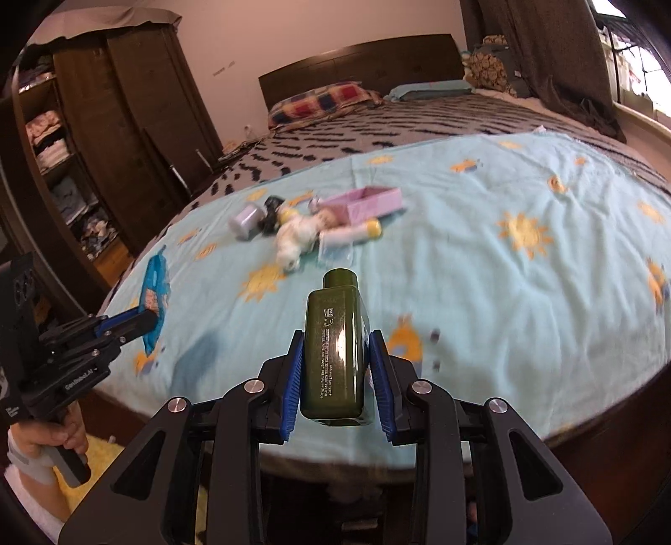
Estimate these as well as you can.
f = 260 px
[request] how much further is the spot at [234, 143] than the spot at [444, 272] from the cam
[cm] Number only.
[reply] 164.2
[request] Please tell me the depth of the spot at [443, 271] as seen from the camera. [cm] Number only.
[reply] 19.8
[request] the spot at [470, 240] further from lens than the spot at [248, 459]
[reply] yes
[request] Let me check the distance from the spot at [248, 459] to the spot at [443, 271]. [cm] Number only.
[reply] 19.2
